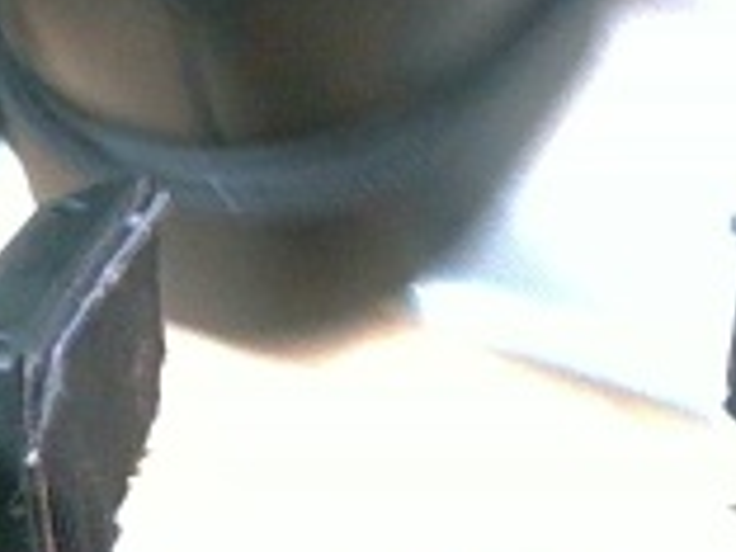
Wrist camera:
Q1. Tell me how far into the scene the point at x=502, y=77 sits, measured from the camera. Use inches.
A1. 6.2 in

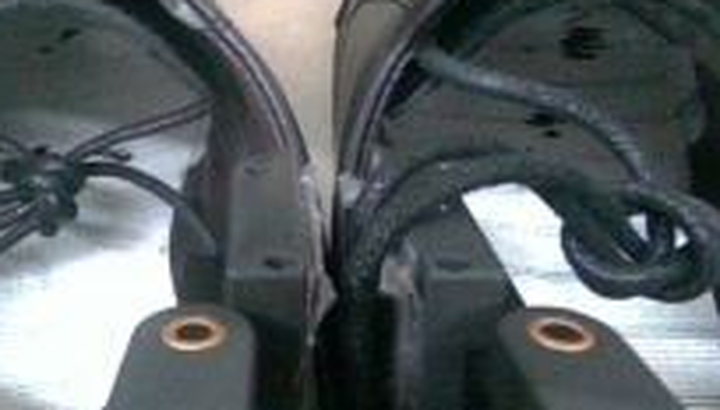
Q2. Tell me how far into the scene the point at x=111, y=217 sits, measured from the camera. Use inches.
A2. 8.5 in

